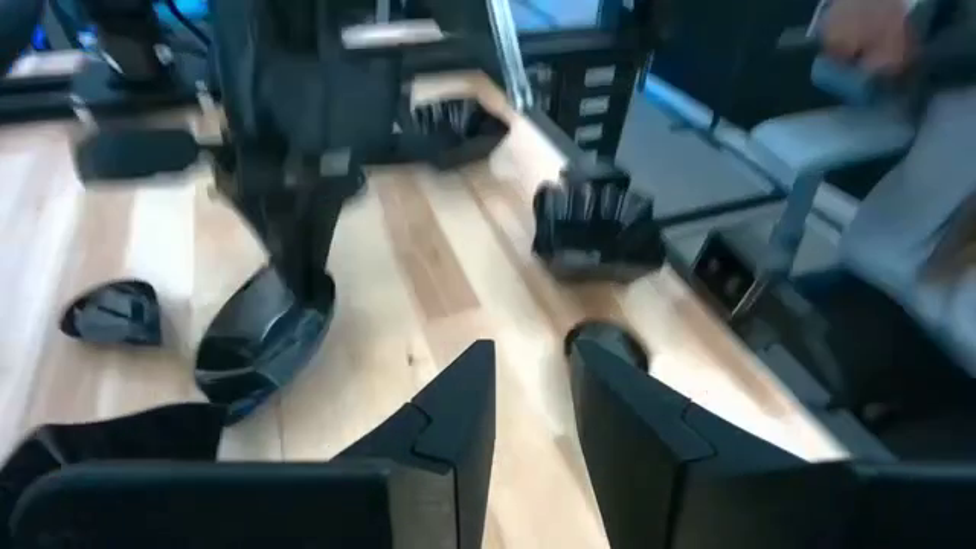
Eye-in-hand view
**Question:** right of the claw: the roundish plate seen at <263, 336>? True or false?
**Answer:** false

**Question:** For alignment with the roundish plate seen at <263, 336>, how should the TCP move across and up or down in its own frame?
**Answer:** 13cm to the left; 6cm down

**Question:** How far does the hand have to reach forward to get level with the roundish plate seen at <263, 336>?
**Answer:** roughly 14cm

